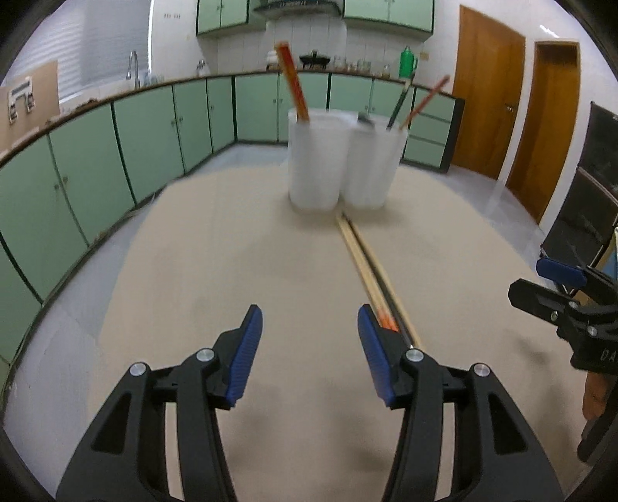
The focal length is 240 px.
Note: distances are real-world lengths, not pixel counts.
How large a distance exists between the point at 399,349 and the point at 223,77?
2.295 metres

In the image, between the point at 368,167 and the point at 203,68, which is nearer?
the point at 368,167

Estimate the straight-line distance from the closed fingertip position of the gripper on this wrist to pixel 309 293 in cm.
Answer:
7.3

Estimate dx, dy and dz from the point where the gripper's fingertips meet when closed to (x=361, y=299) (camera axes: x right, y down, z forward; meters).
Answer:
(0.044, 0.005, 0.070)

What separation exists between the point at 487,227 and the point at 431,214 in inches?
4.39

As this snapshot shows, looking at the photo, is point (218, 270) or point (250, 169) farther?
point (250, 169)

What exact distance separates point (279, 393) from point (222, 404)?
0.089 meters

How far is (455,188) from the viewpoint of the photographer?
5.414 feet

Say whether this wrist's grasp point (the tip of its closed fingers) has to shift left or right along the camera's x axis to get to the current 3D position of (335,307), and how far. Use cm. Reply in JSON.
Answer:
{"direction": "right", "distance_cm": 2.1}

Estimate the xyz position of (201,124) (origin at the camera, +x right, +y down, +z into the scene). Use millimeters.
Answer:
(-848, -1007, 1513)

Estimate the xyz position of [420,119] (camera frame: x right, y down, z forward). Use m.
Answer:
(0.906, -1.111, 1.581)

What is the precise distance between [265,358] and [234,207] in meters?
0.208

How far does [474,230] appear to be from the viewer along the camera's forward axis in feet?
0.968

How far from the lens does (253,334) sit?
0.100m

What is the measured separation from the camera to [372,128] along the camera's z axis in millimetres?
229

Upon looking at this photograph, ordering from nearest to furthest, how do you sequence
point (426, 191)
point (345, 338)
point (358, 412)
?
1. point (358, 412)
2. point (345, 338)
3. point (426, 191)

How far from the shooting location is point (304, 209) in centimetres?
30.1

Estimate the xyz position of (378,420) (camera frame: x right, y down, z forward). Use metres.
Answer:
(0.045, 0.109, 0.124)

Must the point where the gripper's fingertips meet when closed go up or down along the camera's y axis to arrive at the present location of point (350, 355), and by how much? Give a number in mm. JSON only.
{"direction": "down", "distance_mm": 40}

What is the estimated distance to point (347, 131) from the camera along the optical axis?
225 mm

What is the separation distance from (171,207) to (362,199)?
27.3 cm

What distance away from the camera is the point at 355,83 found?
5.044ft

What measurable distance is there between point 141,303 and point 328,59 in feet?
7.700

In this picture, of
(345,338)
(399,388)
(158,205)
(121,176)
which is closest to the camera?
(399,388)

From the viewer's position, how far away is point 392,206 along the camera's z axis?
32.3 cm

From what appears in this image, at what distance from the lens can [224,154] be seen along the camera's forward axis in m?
1.895

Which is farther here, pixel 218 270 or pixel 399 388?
pixel 218 270
